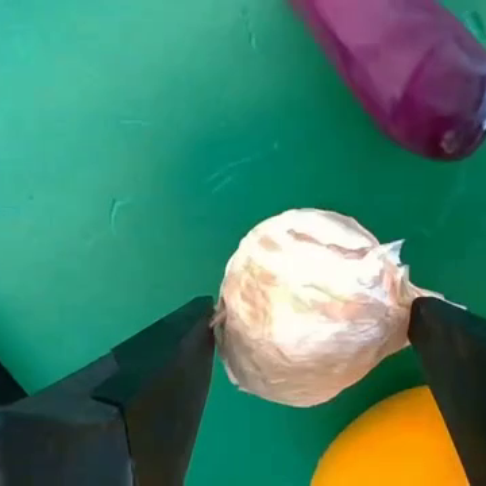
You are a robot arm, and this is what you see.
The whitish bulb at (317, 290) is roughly 4.9 centimetres across.
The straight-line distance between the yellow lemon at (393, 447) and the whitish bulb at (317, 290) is 4.5 centimetres.
